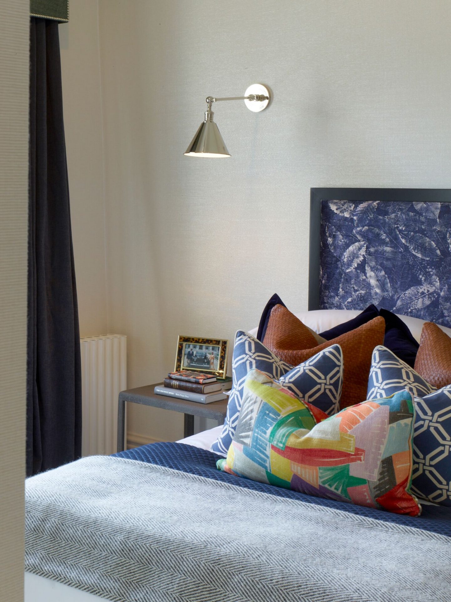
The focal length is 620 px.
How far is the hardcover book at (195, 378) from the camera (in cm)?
267.4
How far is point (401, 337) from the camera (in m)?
1.993
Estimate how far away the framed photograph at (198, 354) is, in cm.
282.2
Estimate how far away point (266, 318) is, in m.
2.213
